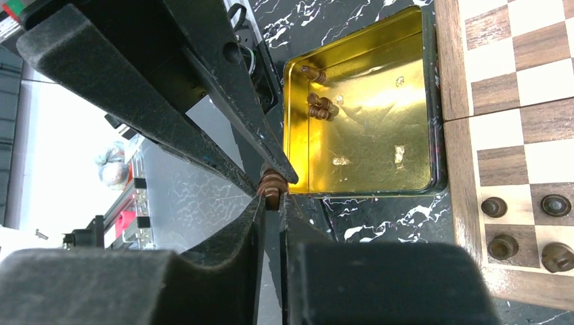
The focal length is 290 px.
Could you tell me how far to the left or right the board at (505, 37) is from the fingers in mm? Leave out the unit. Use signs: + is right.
185
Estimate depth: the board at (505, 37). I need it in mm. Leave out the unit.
234
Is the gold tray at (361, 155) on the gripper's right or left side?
right
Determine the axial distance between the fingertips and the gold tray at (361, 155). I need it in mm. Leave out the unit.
140
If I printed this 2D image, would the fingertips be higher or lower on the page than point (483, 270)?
higher
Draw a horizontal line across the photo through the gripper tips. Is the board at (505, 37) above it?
yes
